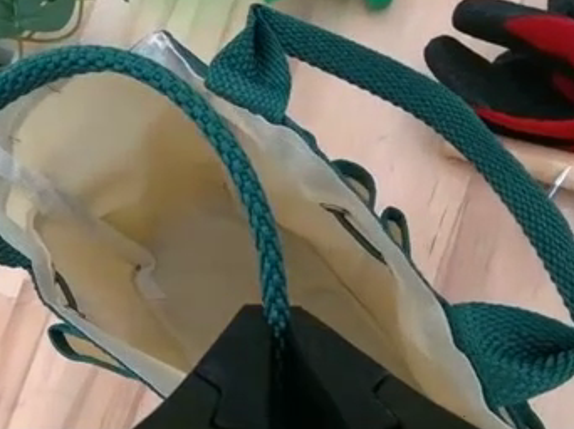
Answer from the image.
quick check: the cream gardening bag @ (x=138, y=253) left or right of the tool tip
To center on the cream gardening bag @ (x=138, y=253), the arm must translate left.

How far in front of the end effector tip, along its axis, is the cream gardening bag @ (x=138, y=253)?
The remaining forward travel before the fingers are even with the cream gardening bag @ (x=138, y=253) is 3.7 cm.

